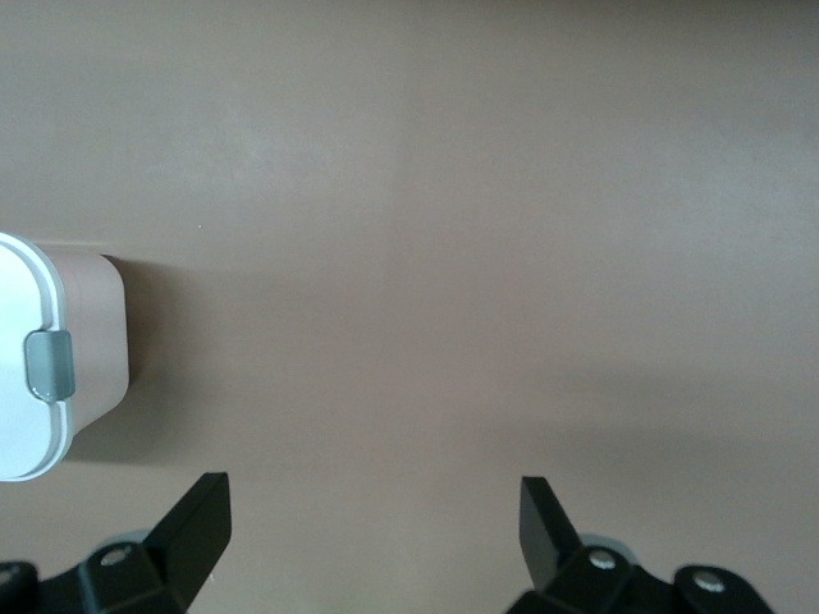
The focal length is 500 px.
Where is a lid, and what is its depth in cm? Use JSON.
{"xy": [35, 339], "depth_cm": 40.3}
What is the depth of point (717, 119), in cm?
52.7
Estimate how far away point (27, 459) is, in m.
0.429
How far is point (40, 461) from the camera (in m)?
0.430
